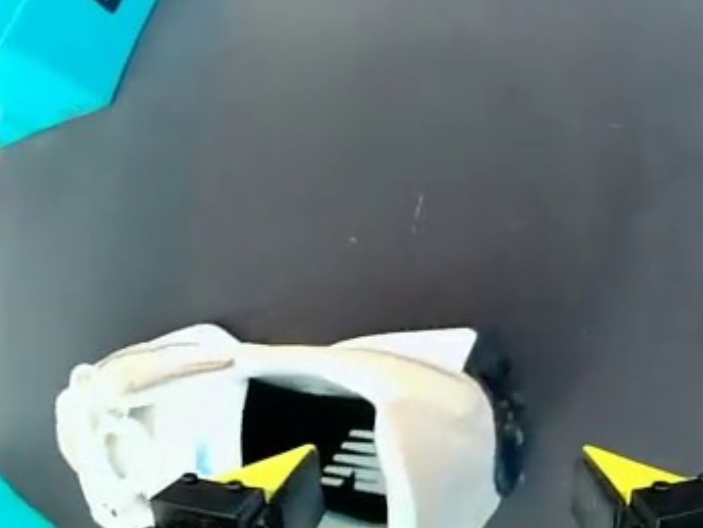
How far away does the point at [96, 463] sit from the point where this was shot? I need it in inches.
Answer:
About 7.3 in.
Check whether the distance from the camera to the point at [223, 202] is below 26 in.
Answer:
Yes.
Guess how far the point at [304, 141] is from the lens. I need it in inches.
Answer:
About 10.1 in.
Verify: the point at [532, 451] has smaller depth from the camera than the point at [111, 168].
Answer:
Yes.
